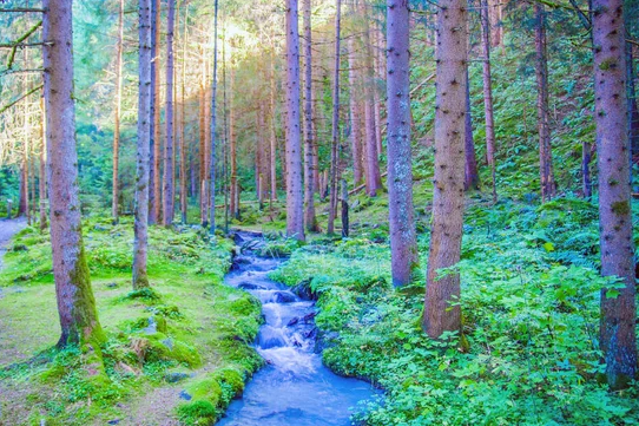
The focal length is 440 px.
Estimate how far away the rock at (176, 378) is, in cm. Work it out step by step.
Edges: (165, 377), (189, 377)
Real size ≈ 31.6 cm
Apparent size = 189 − 165 = 24 px
Distance from the camera = focal length × real size / apparent size = 440 × 31.6 / 24 = 579.3 cm
